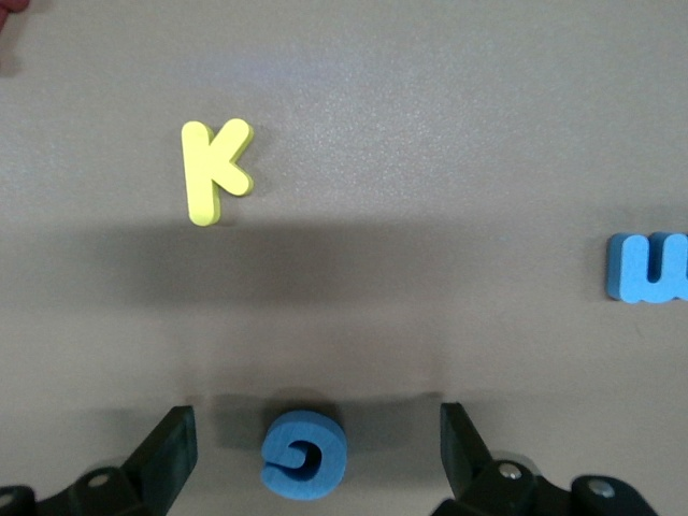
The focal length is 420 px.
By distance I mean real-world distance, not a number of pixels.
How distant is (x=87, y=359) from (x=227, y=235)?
0.225ft

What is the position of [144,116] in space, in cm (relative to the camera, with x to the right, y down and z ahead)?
(-6.6, -4.7, 13.6)

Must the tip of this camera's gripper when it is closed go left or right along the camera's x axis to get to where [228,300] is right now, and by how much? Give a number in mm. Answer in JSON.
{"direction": "left", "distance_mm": 30}

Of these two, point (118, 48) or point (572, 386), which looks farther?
point (572, 386)

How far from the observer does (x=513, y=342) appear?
0.150m

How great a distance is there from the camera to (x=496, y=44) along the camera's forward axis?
13.4 cm

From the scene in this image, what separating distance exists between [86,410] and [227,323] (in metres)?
0.063

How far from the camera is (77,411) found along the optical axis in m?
0.151

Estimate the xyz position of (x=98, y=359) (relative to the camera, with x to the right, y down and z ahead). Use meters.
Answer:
(-0.089, 0.036, 0.148)

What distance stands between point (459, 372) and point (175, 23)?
0.152 m

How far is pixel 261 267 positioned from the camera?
0.144 meters

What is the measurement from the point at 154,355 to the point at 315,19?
12.7cm

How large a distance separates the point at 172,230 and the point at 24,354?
7.1 centimetres

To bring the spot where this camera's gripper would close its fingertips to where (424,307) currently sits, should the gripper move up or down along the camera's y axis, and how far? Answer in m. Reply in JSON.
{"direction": "up", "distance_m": 0.043}

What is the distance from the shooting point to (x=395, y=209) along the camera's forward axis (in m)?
0.142

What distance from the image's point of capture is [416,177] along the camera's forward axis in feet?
0.461

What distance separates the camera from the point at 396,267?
0.475 ft

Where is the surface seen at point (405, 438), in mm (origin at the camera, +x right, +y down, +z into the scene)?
(22, 67, 155)

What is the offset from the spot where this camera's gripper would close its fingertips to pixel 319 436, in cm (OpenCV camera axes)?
(0.1, 0.3, -1.7)

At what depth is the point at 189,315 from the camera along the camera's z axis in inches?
5.76

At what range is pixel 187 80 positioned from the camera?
0.134 metres

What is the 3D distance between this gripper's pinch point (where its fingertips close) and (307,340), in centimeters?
3.5

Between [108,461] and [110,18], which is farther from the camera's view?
[108,461]

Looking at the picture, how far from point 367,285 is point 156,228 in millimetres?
75
